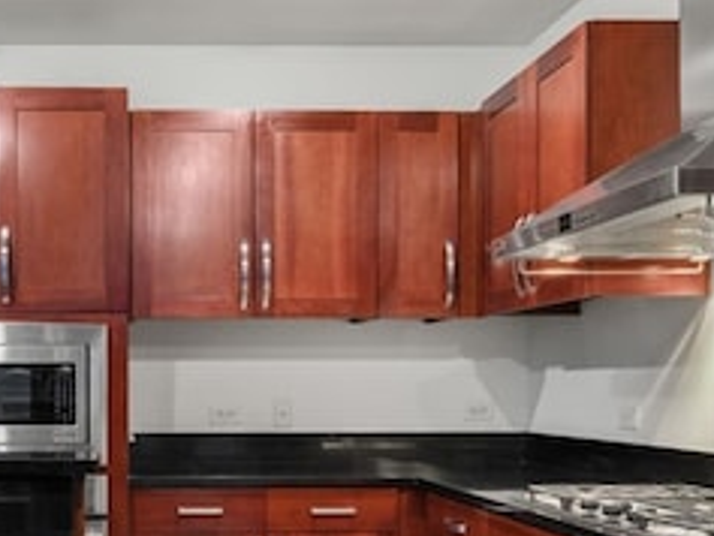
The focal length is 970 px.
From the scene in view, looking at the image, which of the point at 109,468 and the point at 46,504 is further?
the point at 109,468

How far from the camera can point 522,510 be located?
2575 mm

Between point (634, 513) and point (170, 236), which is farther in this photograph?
point (170, 236)

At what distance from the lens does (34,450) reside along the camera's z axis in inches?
124

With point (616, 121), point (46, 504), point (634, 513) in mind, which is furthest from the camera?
point (616, 121)

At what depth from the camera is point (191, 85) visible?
13.2ft

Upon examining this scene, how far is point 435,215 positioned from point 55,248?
1.41 m

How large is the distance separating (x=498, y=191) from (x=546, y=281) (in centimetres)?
46

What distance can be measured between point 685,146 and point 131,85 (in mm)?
2359

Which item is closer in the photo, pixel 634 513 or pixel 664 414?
pixel 634 513

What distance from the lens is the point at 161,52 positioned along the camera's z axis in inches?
158

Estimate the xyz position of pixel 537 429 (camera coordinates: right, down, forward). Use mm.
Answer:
(699, 661, 4112)

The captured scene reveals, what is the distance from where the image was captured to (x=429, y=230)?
3.76 meters

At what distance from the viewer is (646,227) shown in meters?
2.52

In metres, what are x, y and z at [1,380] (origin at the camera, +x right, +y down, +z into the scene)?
(-1.21, 0.38, 3.14)

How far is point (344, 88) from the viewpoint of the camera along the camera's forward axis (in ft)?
13.7

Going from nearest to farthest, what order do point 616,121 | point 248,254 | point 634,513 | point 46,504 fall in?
point 46,504 → point 634,513 → point 616,121 → point 248,254

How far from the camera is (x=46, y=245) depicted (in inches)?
130

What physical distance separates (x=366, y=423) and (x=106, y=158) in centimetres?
151

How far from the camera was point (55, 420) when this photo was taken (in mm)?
3168

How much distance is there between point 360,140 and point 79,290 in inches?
46.3

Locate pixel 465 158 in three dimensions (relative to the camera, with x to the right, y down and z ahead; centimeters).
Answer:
(37, -40, 382)

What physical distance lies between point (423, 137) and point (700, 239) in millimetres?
1299
